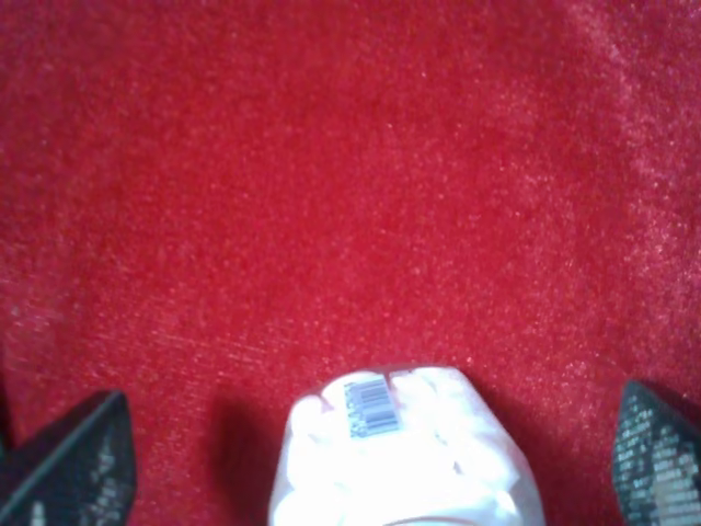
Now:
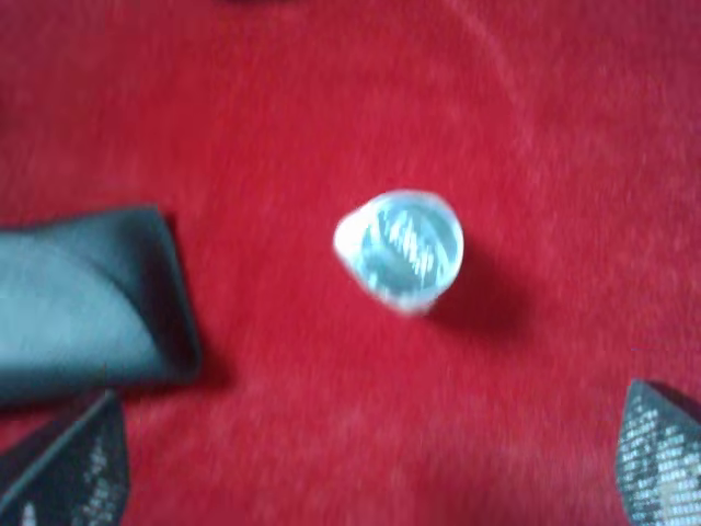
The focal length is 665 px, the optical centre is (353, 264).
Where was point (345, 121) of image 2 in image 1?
[327, 181]
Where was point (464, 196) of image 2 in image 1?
[530, 336]
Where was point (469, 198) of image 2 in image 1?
[538, 341]
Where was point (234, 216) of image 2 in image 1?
[109, 340]
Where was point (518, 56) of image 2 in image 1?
[660, 88]
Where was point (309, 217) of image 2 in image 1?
[247, 351]
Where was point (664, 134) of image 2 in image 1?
out of view
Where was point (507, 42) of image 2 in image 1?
[643, 59]
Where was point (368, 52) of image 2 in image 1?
[381, 54]
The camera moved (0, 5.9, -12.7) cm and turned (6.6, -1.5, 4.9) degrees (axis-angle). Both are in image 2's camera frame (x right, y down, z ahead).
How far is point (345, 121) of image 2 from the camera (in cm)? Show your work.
In image 1: (327, 181)
Lens distortion: small
Corrected for the turn = (327, 181) rotated by (-6.6, 1.5, -4.9) degrees = (341, 260)
Parallax in y = 260 - 121 = 139 px
Pixels from centre = 260 - 264 = -4 px
Depth = (focal length * move down - pixels from centre * move ahead) / parallax = (665 * 5.9 - (-4) * (-12.7)) / 139 = (3923.5 - 50.8) / 139 = 3872.7 / 139 = 27.9 cm
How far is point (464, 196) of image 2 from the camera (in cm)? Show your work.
In image 1: (530, 336)
Lens distortion: small
Corrected for the turn = (530, 336) rotated by (-6.6, 1.5, -4.9) degrees = (561, 399)
Parallax in y = 399 - 196 = 203 px
Pixels from centre = 399 - 264 = 135 px
Depth = (focal length * move down - pixels from centre * move ahead) / parallax = (665 * 5.9 - 135 * (-12.7)) / 203 = (3923.5 - (-1714.5)) / 203 = 5638 / 203 = 27.8 cm
